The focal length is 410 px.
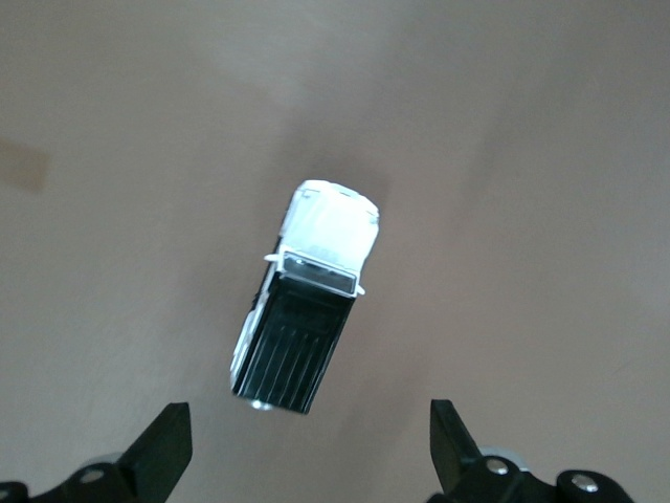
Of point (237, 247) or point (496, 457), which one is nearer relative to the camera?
point (496, 457)

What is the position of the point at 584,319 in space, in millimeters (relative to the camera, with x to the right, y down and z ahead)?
(177, 45, 289)

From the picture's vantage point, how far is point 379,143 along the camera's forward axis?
0.243 m

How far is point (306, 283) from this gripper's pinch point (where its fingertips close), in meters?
0.065

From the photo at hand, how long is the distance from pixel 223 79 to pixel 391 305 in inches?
6.61

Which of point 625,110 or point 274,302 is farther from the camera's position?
point 625,110

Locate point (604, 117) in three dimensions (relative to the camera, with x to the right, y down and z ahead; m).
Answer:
(0.172, -0.089, 0.260)

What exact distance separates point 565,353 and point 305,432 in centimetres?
19.5

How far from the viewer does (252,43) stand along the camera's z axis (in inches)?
8.72

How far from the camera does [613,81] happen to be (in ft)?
0.840

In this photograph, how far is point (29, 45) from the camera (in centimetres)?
20.7

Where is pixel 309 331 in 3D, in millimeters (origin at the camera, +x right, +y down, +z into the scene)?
(-15, 40, 213)

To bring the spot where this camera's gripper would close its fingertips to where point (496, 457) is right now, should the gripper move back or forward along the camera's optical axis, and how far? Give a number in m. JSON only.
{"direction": "back", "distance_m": 0.058}

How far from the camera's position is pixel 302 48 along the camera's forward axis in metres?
0.226

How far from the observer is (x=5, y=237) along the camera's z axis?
0.730 feet

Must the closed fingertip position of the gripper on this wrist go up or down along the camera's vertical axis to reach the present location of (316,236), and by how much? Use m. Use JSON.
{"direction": "up", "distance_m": 0.073}

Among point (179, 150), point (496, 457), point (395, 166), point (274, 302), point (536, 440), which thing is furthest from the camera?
point (536, 440)

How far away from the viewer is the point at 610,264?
283mm

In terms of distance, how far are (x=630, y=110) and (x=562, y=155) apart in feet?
0.176

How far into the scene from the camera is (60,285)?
0.760 feet

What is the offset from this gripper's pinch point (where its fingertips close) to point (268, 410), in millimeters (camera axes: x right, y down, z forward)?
(-36, 39, 102)

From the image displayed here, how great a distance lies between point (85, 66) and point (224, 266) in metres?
0.129

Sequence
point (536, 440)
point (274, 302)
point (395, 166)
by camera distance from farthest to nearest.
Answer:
1. point (536, 440)
2. point (395, 166)
3. point (274, 302)

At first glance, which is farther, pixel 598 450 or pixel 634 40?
pixel 598 450

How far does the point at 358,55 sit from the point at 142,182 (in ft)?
0.467

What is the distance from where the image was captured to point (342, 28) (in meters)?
0.227

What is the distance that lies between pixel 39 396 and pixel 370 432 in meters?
0.209
